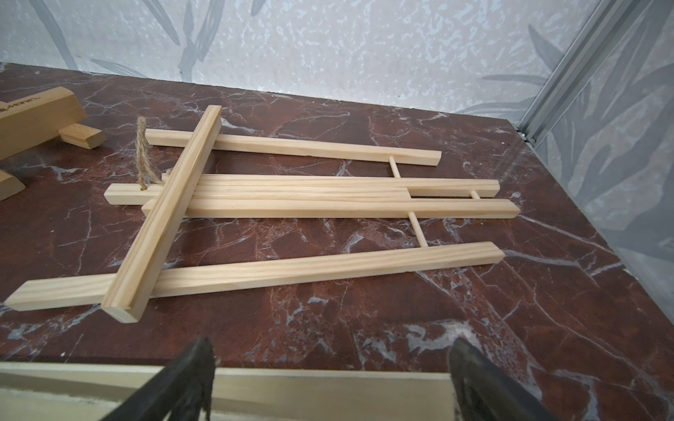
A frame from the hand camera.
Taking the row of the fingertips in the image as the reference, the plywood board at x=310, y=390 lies below it.
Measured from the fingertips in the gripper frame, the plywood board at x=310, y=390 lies 0.5 inches to the left, 2.3 inches down and 0.7 inches forward.
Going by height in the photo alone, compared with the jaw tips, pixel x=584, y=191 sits higher.
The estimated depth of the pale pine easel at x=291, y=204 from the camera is 8.5 inches.
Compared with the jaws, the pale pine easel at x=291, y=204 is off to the left.
